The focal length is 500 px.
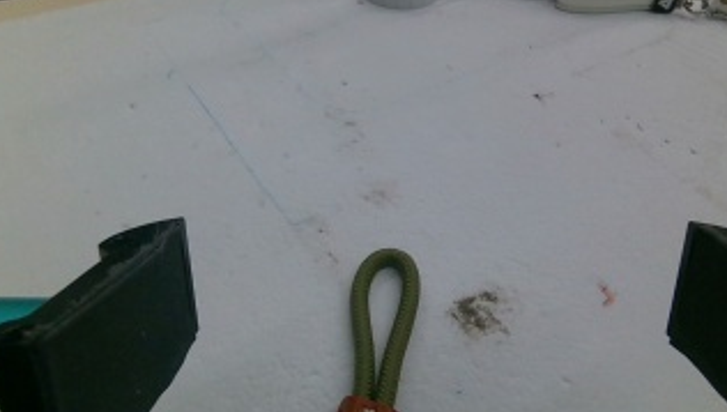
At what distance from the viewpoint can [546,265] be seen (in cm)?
20.9

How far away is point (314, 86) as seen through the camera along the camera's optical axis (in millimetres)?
294

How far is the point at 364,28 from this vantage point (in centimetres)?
34.4

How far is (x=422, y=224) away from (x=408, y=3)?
0.209 m

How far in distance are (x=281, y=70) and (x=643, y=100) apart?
21.9cm

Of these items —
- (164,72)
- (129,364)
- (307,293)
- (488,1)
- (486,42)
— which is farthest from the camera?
(488,1)

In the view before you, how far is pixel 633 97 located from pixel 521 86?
69 millimetres

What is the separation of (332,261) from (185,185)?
0.083m

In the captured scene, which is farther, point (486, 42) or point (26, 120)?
point (486, 42)

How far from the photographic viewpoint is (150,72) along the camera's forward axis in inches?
11.78

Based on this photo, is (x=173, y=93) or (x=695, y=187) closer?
(x=695, y=187)

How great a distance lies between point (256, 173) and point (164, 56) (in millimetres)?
126

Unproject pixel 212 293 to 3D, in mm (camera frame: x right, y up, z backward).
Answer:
(-58, -34, -196)

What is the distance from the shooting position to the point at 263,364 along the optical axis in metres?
0.176

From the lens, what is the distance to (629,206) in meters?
0.234

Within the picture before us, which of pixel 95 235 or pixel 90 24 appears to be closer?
pixel 95 235

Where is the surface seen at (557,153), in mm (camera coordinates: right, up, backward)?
(103, 28, -259)

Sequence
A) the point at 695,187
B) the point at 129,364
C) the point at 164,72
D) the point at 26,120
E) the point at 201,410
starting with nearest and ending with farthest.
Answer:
the point at 129,364 → the point at 201,410 → the point at 695,187 → the point at 26,120 → the point at 164,72

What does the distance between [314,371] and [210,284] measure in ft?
0.184

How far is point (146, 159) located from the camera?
0.247 meters

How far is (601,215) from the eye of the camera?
0.230 m

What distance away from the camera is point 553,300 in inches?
7.76

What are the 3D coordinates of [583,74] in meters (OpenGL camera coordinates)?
(0.140, 0.083, -0.312)
